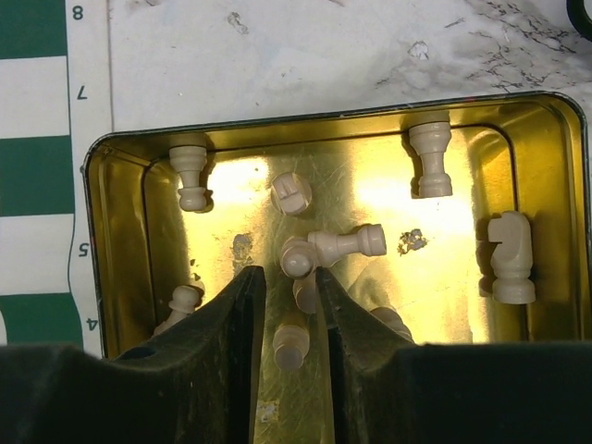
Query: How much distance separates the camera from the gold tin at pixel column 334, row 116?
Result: 13.3 cm
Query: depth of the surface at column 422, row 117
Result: 15.1 cm
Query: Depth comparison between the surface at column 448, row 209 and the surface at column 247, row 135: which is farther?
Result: The surface at column 448, row 209
